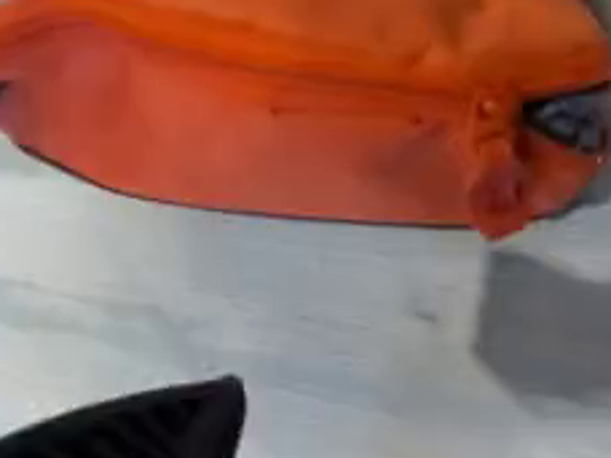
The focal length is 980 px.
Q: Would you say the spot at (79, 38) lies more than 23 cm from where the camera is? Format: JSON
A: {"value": true}
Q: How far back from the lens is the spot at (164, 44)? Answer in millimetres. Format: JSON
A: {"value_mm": 274}
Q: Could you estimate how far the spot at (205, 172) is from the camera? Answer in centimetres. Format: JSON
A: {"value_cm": 30.8}
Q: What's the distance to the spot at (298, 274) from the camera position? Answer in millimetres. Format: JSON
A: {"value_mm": 370}
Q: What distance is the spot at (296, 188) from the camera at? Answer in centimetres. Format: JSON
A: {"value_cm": 29.7}
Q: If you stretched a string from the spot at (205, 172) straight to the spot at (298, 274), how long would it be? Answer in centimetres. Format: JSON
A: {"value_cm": 7.6}
